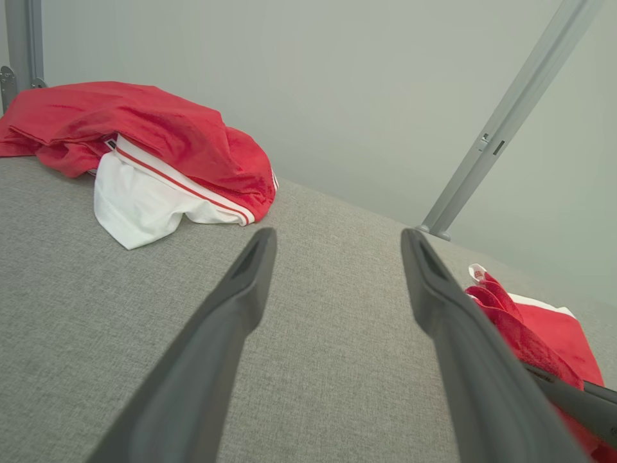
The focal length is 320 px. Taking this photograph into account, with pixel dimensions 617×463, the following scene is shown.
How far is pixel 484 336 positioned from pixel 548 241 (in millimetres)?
918

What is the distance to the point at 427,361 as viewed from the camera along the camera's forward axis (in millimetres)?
260

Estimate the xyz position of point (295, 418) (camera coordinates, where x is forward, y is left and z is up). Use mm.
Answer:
(198, 8, -117)

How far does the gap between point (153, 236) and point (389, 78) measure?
1.829 ft

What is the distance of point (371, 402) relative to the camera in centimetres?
22.0

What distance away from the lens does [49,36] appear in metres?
0.659

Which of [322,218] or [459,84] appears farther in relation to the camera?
[459,84]

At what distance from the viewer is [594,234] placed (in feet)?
2.446

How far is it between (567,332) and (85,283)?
411 millimetres

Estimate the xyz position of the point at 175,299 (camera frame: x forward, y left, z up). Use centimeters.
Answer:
(23.5, 9.7, -5.0)

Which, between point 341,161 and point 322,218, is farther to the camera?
point 341,161

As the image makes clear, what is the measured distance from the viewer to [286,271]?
0.291m

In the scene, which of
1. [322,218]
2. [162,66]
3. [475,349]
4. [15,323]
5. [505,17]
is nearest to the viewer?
[475,349]

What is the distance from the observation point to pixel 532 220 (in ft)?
2.452

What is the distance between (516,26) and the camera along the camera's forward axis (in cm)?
54.0

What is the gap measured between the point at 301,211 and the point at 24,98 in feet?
1.020

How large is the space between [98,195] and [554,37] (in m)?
0.779

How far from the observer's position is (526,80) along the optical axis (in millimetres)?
586

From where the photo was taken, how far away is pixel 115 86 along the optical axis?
0.348 metres

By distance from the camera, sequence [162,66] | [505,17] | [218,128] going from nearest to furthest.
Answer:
[218,128]
[505,17]
[162,66]

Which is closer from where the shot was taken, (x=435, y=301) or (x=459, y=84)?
(x=435, y=301)

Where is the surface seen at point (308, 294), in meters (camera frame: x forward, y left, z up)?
(0.278, 0.000, -0.055)

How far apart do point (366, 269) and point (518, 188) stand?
23.50 inches
